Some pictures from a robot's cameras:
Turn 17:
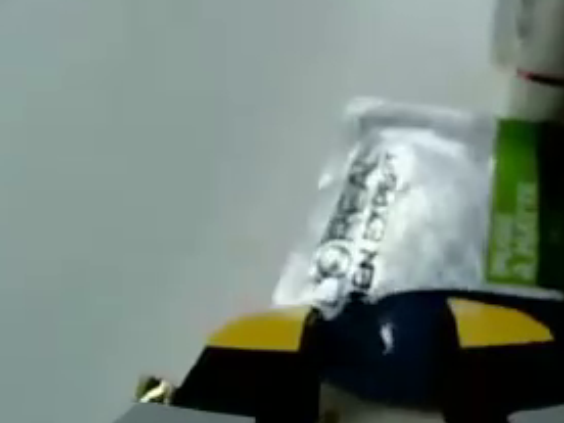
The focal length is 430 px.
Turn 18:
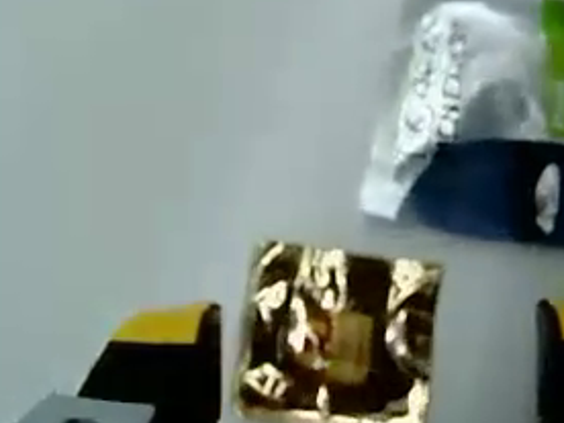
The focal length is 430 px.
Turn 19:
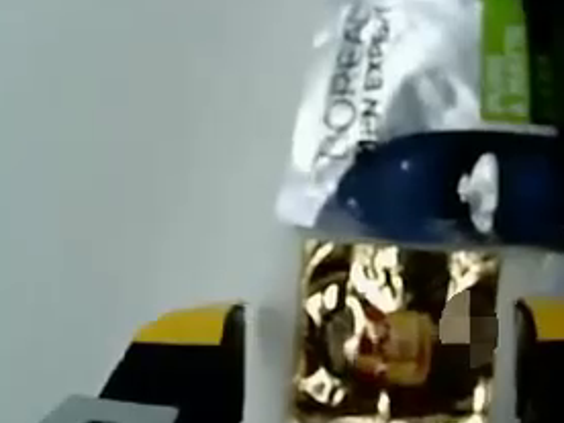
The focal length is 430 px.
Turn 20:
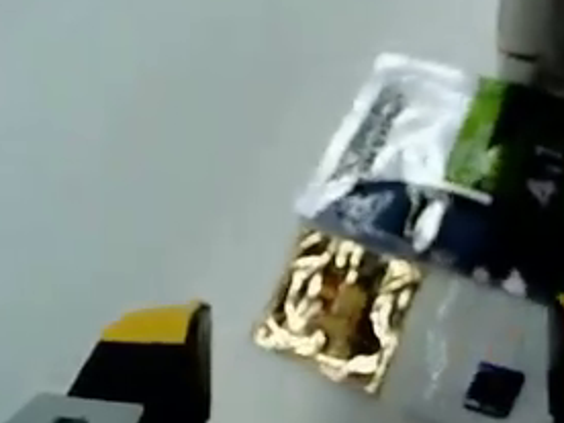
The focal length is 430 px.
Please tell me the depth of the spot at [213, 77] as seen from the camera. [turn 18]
18.2 centimetres

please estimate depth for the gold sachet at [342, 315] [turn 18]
14.3 centimetres

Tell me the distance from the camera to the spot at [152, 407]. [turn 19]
7.7 centimetres

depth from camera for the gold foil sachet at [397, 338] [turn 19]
13.1 centimetres

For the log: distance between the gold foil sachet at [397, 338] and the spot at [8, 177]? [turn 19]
20.2 centimetres

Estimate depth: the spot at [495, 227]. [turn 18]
13.7 centimetres

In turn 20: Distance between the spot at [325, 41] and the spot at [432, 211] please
14.5 centimetres

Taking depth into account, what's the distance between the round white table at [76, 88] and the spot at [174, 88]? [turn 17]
7.4 centimetres

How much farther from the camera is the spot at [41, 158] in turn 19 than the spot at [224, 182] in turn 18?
2.9 centimetres

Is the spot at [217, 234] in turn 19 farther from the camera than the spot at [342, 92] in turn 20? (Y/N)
N

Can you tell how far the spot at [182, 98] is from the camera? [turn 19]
17.6 centimetres

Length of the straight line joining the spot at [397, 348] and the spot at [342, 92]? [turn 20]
15.2 centimetres

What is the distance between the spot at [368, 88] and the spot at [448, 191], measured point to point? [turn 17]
6.7 centimetres

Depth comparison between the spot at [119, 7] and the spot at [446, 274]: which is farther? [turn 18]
The spot at [119, 7]

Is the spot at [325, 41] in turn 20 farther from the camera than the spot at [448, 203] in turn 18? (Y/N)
Y

